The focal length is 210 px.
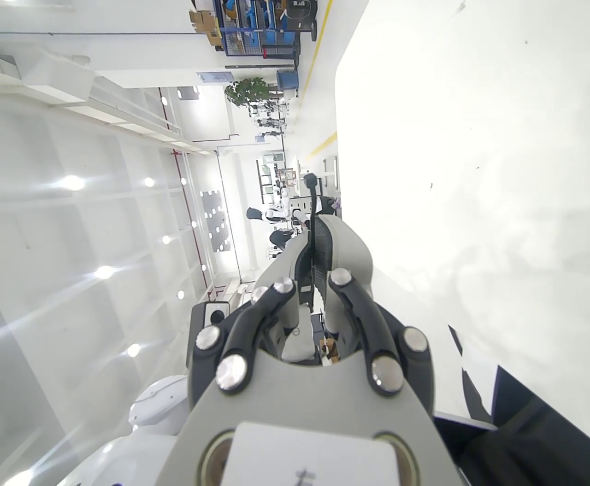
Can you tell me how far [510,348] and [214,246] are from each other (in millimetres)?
8042

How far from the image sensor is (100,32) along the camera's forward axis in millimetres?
3664

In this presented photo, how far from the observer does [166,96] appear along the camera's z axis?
19.747 feet

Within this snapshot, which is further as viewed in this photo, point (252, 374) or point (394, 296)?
point (394, 296)

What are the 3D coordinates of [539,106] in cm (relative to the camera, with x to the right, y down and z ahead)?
(19.6, -10.5, 17.7)

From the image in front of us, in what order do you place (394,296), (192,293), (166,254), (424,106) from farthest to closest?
(192,293) > (166,254) > (394,296) > (424,106)

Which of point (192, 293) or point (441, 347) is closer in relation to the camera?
point (441, 347)

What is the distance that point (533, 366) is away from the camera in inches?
8.18

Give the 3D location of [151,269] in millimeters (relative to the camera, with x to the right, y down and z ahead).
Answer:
(-4020, 1055, 5125)

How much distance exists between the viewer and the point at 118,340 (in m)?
4.138

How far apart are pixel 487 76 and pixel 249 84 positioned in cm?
575.3

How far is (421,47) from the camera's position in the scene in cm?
30.2

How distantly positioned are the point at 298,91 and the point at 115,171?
4.498m

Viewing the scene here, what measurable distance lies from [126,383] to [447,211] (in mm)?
6345

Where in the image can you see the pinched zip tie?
(313, 202)

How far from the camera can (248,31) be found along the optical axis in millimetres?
3765

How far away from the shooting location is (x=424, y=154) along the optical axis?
0.323 meters

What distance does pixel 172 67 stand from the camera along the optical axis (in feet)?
13.099
